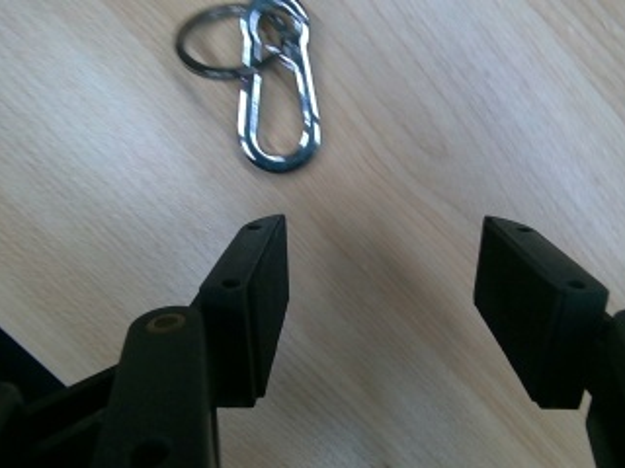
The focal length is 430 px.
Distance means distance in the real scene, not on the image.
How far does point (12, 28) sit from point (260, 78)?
0.07 meters

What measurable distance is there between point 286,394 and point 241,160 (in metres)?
0.07

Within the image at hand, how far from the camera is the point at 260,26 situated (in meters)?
0.12

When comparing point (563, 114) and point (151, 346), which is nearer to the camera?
point (151, 346)

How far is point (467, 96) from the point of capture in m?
0.12

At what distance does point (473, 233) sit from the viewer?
5.00 inches

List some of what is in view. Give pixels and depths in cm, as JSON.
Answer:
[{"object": "carabiner", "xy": [268, 92], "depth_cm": 12.4}]

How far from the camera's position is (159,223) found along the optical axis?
0.427 feet

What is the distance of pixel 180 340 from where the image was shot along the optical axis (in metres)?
0.07

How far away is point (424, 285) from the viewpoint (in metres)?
0.13

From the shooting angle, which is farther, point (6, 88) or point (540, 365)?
point (6, 88)

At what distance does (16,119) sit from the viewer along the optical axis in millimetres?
128

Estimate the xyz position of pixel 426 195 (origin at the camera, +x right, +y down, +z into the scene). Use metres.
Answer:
(0.035, -0.012, 0.126)

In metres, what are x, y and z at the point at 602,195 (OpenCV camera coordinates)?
(0.090, -0.012, 0.124)

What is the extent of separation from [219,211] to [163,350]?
69 millimetres

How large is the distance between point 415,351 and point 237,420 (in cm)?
6.0

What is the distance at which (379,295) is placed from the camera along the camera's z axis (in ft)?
0.43

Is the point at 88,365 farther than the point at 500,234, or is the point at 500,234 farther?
the point at 88,365
